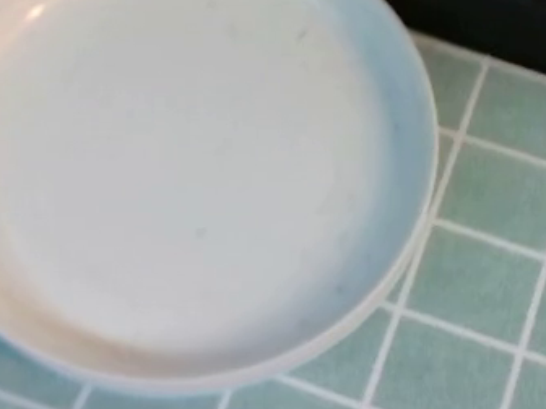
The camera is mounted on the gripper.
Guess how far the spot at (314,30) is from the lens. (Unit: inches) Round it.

16 inches.

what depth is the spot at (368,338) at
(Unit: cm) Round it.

38 centimeters.

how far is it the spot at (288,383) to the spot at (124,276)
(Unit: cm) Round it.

7 centimeters.

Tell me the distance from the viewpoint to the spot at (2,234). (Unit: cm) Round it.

38 centimeters.

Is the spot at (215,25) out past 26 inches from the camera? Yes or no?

No.

